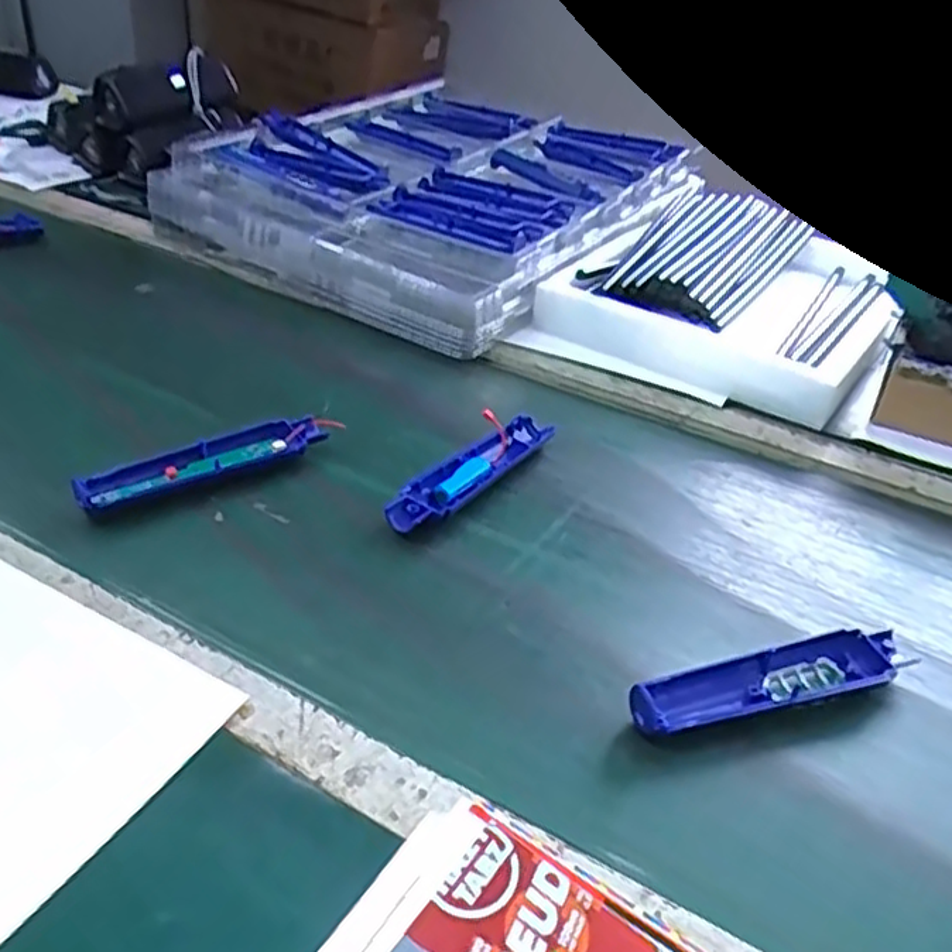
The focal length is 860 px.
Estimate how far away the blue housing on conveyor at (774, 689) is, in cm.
47.5
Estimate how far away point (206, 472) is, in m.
0.588
